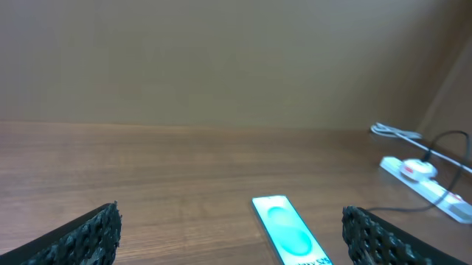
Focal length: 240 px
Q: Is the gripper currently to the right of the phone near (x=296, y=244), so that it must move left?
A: No.
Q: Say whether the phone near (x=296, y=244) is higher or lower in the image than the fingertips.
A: Lower.
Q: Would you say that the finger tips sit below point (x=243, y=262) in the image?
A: No.
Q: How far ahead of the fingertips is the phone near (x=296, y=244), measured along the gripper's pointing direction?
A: 167 mm.
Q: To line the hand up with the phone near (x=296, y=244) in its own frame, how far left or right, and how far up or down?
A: Right 86 mm and down 223 mm.
